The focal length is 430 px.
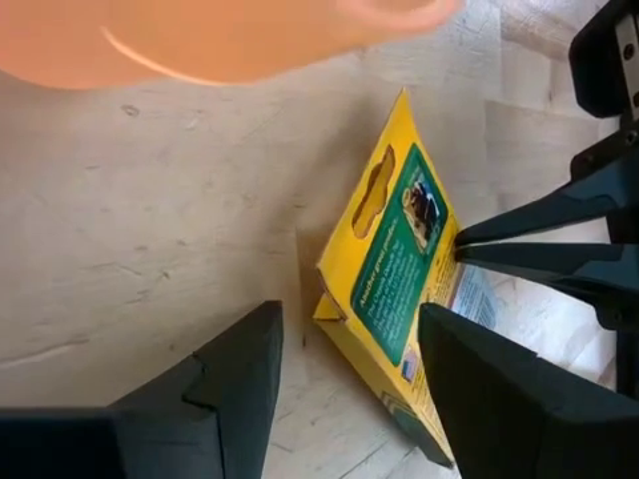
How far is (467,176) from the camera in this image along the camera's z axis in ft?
0.642

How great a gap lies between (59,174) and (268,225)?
5.1 centimetres

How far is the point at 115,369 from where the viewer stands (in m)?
0.088

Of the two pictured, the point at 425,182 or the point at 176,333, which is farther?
the point at 425,182

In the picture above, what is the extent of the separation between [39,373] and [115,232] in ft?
0.098

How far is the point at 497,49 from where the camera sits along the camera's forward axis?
8.51 inches

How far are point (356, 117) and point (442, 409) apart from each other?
0.092m

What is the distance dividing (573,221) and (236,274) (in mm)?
130

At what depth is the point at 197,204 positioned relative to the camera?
102 millimetres

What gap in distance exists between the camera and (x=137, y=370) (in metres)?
0.091

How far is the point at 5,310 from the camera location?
0.246 feet

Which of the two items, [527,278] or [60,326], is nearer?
[60,326]

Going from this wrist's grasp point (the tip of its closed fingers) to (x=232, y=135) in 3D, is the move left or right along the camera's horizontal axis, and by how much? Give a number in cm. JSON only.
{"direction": "left", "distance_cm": 3.0}

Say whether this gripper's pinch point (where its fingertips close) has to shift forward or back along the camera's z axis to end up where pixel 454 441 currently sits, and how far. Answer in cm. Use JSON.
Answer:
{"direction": "back", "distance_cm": 2.4}

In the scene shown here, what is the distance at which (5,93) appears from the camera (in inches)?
2.95

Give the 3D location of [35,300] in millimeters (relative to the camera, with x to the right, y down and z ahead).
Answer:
(-53, 11, 78)

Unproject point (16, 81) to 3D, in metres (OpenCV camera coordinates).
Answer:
(-0.055, -0.029, 0.076)

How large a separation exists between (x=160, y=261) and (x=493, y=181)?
0.567ft

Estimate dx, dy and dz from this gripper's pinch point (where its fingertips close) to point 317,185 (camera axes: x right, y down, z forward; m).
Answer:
(-0.009, -0.036, 0.020)

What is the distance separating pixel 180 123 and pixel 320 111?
0.046 meters

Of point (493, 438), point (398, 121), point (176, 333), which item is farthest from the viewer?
point (398, 121)

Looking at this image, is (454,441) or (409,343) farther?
(409,343)

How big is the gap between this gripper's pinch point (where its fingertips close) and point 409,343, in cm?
2.6

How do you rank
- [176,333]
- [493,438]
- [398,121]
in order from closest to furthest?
[493,438] < [176,333] < [398,121]

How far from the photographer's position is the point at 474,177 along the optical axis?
200mm

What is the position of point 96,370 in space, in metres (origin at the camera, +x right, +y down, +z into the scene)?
(-0.045, 0.027, 0.086)

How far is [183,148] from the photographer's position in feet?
0.325
